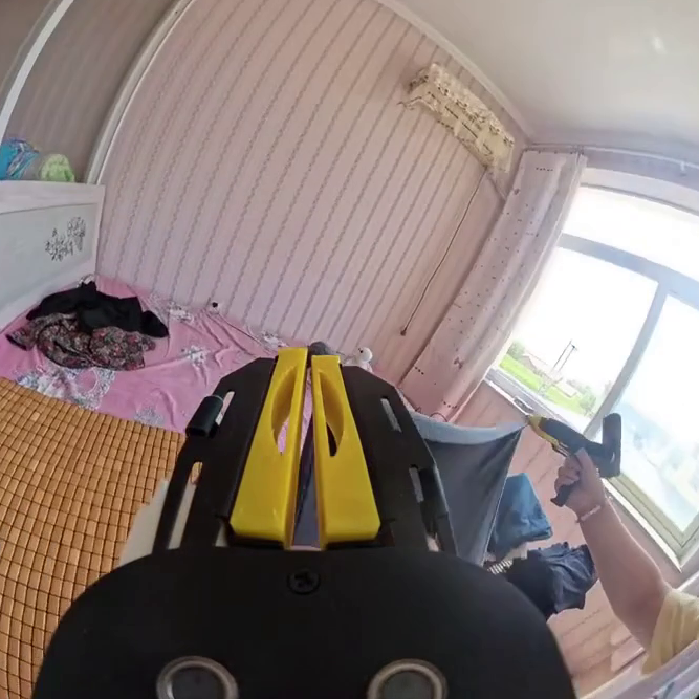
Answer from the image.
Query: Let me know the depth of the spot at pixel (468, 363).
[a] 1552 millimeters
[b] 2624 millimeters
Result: [b]
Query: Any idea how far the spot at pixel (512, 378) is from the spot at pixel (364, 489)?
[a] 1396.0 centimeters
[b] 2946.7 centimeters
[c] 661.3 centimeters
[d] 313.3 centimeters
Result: [d]
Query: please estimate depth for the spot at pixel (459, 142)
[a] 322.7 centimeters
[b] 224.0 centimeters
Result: [b]
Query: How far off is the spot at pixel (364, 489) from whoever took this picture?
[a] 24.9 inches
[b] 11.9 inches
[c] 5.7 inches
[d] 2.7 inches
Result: [d]
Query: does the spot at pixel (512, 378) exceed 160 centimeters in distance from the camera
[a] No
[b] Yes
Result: [b]
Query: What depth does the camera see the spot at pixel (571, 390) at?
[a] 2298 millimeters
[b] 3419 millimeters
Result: [a]
